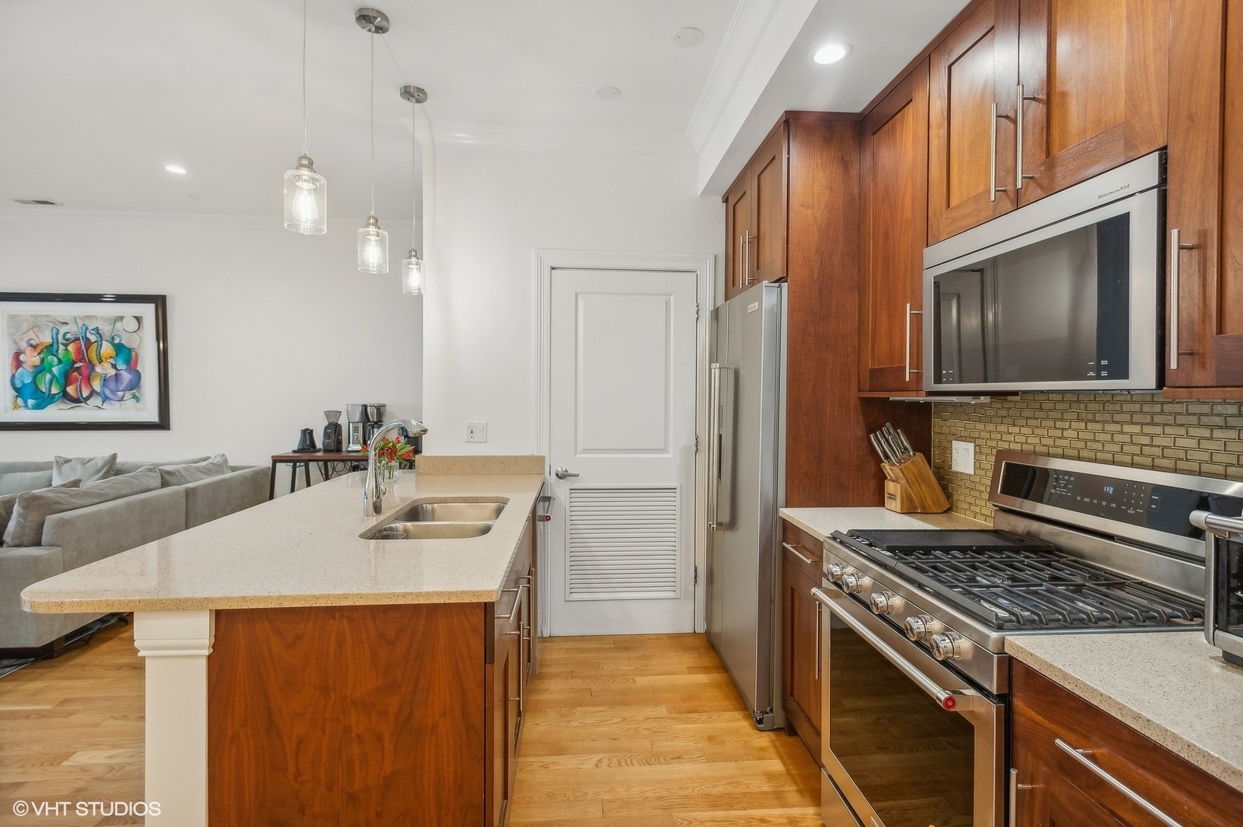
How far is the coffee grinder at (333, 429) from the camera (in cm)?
477.0
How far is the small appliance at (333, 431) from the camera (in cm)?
477.0
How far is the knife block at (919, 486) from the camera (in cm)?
227.3
